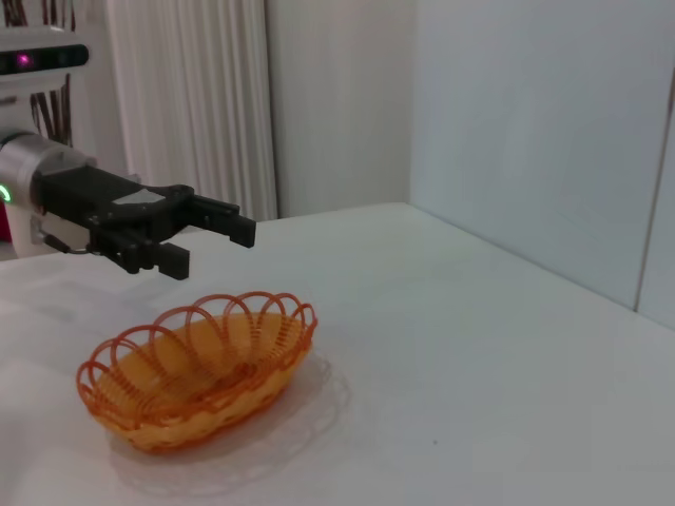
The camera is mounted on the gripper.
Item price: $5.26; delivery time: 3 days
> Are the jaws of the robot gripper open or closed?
The gripper's jaws are open.
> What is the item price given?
$5.26
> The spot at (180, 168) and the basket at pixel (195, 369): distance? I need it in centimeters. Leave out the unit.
142.0
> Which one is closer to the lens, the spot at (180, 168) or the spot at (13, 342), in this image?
spot at (13, 342)
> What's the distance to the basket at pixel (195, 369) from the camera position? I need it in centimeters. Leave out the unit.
46.2
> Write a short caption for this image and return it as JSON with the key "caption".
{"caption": "A robot gripper beside an orange basket on a white table"}
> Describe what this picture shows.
A black robot gripper reaches over a white table near an orange woven basket, with a pale curtain and light-coloured panels behind.
